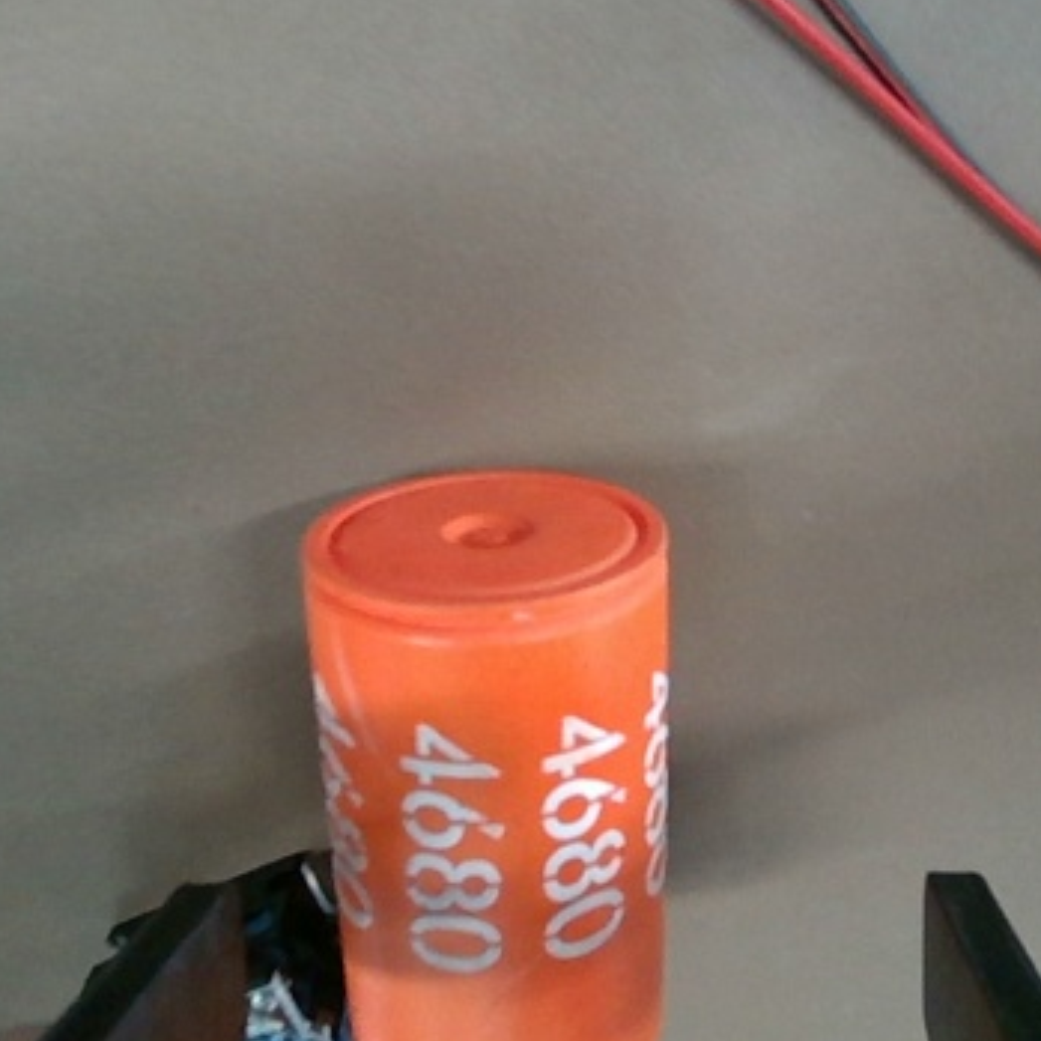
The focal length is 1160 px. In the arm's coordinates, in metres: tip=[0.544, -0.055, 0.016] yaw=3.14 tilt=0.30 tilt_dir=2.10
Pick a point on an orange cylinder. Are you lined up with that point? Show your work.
Orange cylinder: at (484, 604)
Spot straight below the gripper: (590, 903)
Offset right in the image ≈ -0.011 m
Offset up in the image ≈ 0.056 m
Image right, in the arm's axes = (cos(yaw), sin(yaw)) = (cos(3.14), sin(3.14)) = (-1.000, 0.002)
Image up, in the arm's axes = (-sin(yaw), cos(yaw)) = (-0.002, -1.000)
Move = offset right × image right + offset up × image up = -0.011 × (-1.000, 0.002) + 0.056 × (-0.002, -1.000) = (0.011, -0.056) m
New position = tip + move = (0.544, -0.055) + (0.011, -0.056) = (0.555, -0.111) m
Length of the move = √(0.011² + (-0.056)²) = 0.057 m
Lined up (within 0.02 m)? 0.057 ≥ 0.02, so no
